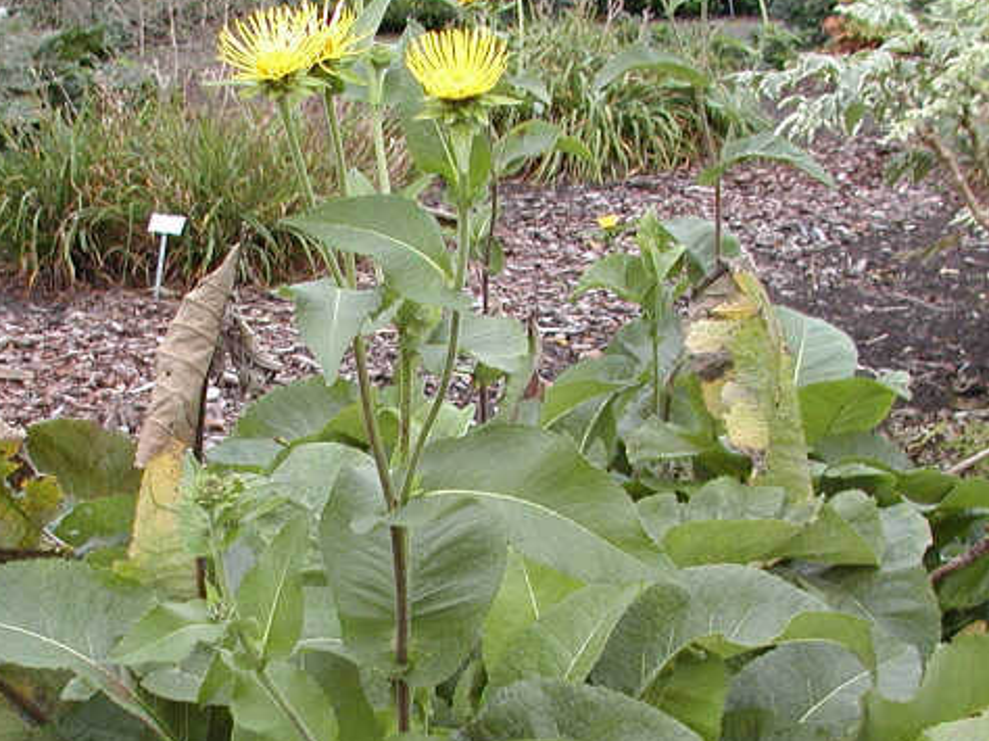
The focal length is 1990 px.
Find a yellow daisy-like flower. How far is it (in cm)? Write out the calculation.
Pixel: (457, 63)
Opposite edges: (407, 65), (510, 59)
Apparent size = sqrt((510 - 407)^2 + (65 - 59)^2) = 103 px
Real size ≈ 6.4 cm
Distance = focal length * real size / apparent size = 1990 * 6.4 / 103 = 123.7 cm
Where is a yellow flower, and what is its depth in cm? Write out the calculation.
Pixel: (286, 42)
Opposite edges: (222, 59), (353, 26)
Apparent size = sqrt((353 - 222)^2 + (59 - 26)^2) = 135 px
Real size ≈ 8.8 cm
Distance = focal length * real size / apparent size = 1990 * 8.8 / 135 = 129.7 cm
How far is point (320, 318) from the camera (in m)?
1.233
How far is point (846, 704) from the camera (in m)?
1.583
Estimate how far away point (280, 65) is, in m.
1.265
